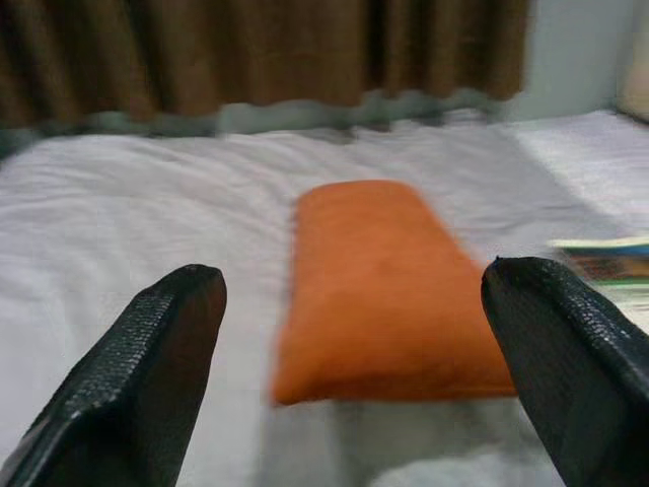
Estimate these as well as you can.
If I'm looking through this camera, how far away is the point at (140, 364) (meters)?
0.062 m

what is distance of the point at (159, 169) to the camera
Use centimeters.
92.7 cm

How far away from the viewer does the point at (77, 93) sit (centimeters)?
100.2 cm

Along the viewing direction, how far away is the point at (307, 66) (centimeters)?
100.7 cm

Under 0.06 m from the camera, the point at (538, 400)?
no

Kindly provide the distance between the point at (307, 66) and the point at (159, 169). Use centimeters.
43.1 cm

